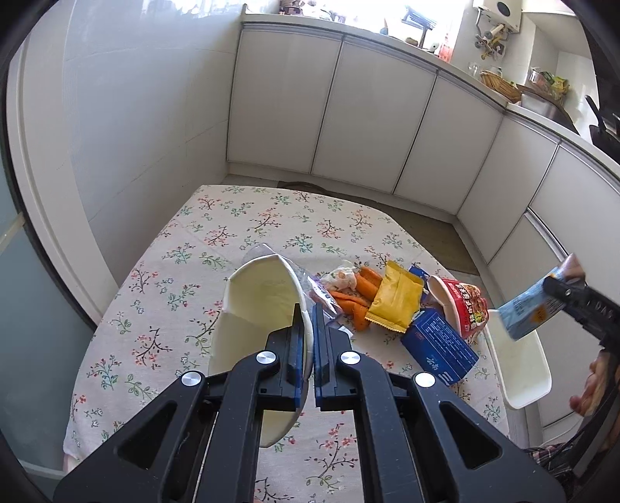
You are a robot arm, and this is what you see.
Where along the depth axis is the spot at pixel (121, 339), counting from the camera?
Roughly 21.7 cm
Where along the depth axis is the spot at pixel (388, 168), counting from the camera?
Roughly 98.1 cm
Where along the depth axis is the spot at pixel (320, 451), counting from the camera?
Roughly 18.6 cm
